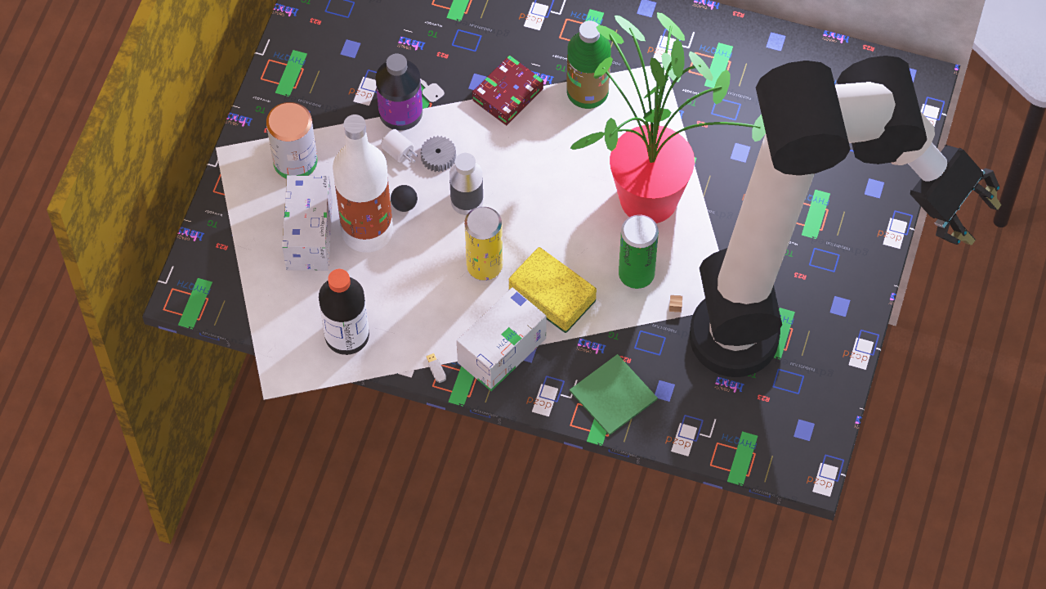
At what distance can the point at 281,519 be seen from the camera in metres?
4.62

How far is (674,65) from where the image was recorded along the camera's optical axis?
11.549ft

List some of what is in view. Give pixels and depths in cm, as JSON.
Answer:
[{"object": "can", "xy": [638, 251], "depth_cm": 368.5}]

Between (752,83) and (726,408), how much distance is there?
21.38 inches

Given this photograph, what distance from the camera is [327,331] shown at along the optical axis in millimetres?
3702

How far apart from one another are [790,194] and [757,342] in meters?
0.44

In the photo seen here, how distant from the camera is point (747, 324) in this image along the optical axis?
3598mm

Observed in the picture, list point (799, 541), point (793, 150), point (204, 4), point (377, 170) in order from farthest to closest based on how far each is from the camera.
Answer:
point (799, 541) > point (204, 4) > point (377, 170) > point (793, 150)

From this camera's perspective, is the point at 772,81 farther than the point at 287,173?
No

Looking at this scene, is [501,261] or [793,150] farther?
[501,261]

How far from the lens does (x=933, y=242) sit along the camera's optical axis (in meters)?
4.87

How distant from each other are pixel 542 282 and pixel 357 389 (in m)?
1.05

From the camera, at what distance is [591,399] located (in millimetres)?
3705

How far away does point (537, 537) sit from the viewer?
15.085ft

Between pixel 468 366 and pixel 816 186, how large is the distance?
59.6 centimetres

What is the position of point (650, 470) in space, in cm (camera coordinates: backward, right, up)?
(-465.6, 22.7, -31.4)

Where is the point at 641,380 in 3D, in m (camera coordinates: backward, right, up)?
(-3.719, 0.169, -0.123)

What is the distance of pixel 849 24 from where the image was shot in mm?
3997
